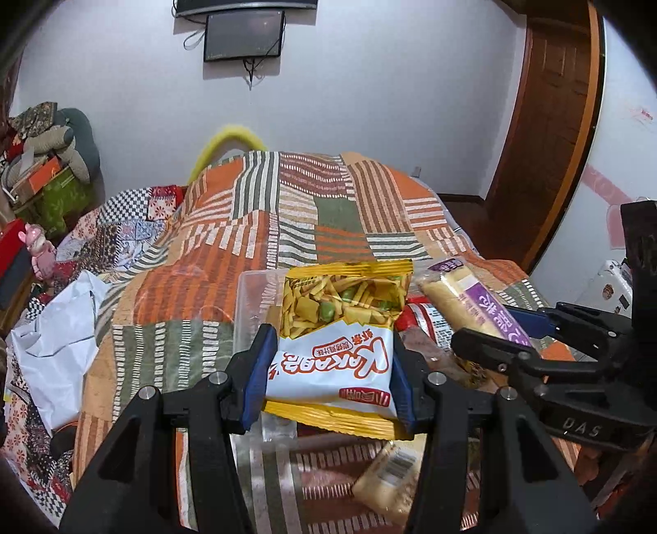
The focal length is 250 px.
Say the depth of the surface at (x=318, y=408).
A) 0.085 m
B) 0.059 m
A) 0.085 m
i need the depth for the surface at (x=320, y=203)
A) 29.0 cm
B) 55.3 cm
B) 55.3 cm
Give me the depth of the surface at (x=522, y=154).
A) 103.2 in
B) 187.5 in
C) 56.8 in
C) 56.8 in
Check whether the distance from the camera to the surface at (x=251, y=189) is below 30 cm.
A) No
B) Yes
A) No
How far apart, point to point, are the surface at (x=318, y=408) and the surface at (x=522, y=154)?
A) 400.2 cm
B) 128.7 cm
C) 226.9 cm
C) 226.9 cm
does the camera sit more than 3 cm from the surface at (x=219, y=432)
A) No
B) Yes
B) Yes
